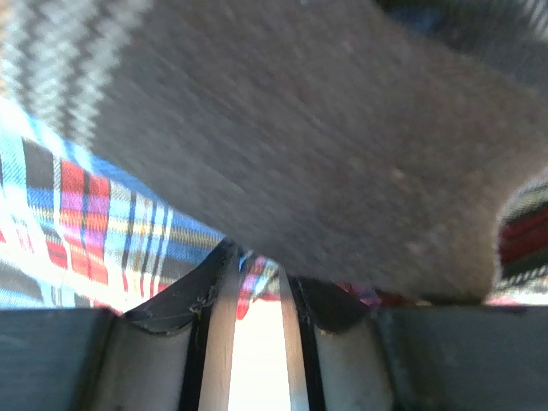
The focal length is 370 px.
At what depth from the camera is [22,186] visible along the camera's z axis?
14.4 centimetres

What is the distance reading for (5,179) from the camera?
143 millimetres

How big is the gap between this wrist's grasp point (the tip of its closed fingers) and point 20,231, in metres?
0.113

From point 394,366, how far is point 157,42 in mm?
81

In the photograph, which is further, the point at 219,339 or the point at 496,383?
the point at 219,339

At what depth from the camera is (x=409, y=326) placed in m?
0.033

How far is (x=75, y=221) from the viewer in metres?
0.154

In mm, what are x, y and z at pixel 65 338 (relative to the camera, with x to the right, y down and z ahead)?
(-19, 12, 32)

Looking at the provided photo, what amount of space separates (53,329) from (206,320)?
0.041 meters

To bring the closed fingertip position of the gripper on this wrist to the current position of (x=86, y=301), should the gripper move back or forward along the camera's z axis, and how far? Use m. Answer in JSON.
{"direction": "forward", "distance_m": 0.051}

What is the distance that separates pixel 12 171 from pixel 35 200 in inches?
0.61

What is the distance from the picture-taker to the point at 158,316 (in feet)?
0.236

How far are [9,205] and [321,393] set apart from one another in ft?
0.508

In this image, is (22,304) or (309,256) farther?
(22,304)

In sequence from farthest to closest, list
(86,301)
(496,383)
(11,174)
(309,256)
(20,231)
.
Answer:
(86,301), (20,231), (11,174), (309,256), (496,383)

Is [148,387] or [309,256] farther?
[309,256]

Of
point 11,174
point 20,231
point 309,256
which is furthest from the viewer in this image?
point 20,231

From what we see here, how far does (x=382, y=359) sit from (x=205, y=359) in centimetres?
4.4

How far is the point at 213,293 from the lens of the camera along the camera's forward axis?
88mm

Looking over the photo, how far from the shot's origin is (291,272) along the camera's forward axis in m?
0.106

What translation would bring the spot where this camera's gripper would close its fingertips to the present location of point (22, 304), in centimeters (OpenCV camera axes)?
(-14.5, 4.3, 6.4)

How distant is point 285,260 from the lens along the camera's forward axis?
0.113 m

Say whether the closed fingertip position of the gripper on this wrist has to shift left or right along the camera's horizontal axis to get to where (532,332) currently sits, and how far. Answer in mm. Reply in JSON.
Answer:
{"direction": "right", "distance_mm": 29}

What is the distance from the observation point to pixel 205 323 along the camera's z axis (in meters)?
0.071

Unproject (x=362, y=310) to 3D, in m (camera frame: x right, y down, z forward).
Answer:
(0.018, 0.022, 0.077)

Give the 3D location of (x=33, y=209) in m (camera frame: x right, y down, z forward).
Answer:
(-0.103, 0.002, 0.153)

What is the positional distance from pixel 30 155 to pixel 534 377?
154mm
